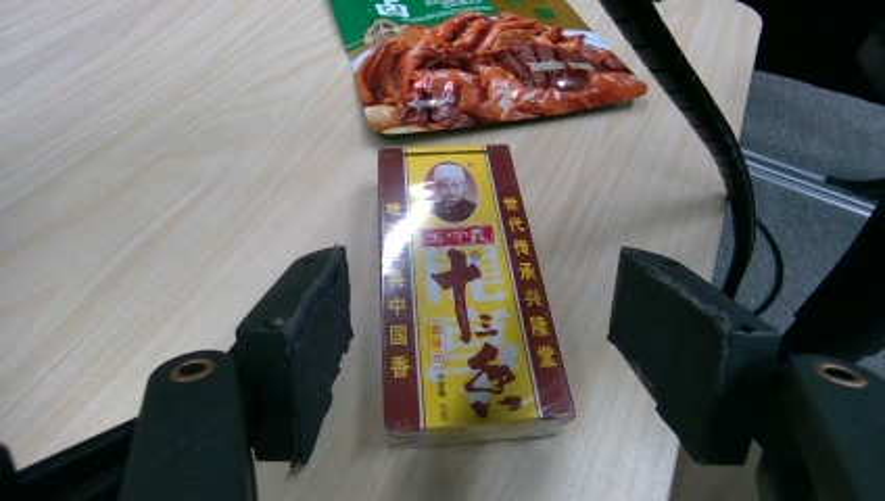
Judging by the image, how wide do you think the red-and-yellow spice box is? I need it in mm. Return JSON.
Answer:
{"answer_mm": 57}
